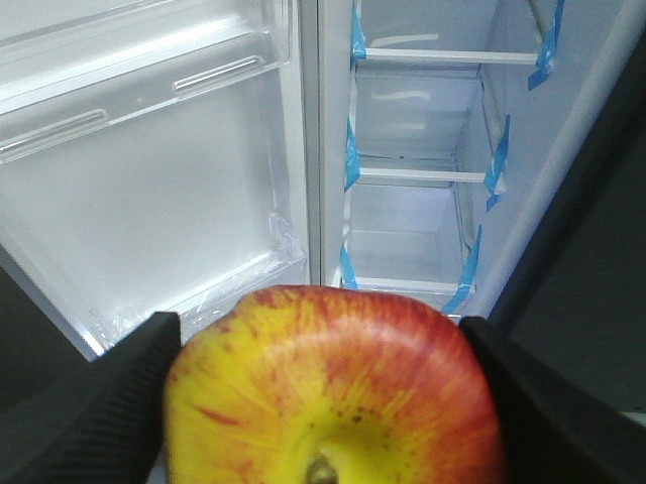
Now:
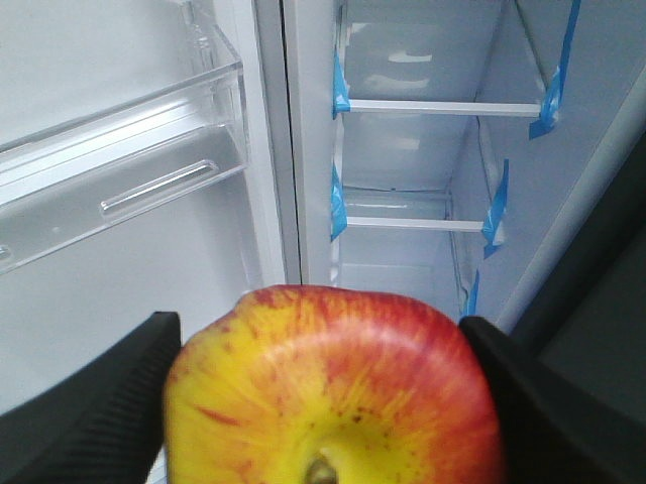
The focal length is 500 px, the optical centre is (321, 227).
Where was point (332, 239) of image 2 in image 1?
[346, 190]
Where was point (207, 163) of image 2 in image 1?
[254, 61]
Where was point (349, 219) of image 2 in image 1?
[362, 170]
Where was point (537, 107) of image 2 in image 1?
[534, 56]
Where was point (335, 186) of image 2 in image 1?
[349, 139]
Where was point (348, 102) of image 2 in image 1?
[364, 50]
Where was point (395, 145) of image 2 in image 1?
[404, 112]
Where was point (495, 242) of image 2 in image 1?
[496, 191]
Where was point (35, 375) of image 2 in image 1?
[93, 269]
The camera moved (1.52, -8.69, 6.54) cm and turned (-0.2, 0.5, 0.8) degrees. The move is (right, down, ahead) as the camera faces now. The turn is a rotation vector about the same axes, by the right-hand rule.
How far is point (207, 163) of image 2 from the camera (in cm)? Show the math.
Match in image 1: (254, 61)
Lens distortion: small
Corrected for the turn = (254, 61) rotated by (0.2, -0.5, -0.8) degrees = (247, 60)
Disparity in y = 60 - 163 = -103 px
Pixels from centre = 60 - 227 = -167 px
Depth = (focal length × move down - pixels from centre × move ahead) / disparity = (500 × (-8.69) - (-167) × 6.54) / (-103) = (-4345 - (-1092.18)) / (-103) = -3252.82 / (-103) = 31.6 cm
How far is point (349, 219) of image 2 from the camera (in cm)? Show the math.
Match in image 1: (362, 170)
Lens distortion: small
Corrected for the turn = (362, 170) rotated by (0.2, -0.5, -0.8) degrees = (357, 168)
Disparity in y = 168 - 219 = -51 px
Pixels from centre = 168 - 227 = -59 px
Depth = (focal length × move down - pixels from centre × move ahead) / disparity = (500 × (-8.69) - (-59) × 6.54) / (-51) = (-4345 - (-385.86)) / (-51) = -3959.14 / (-51) = 77.6 cm
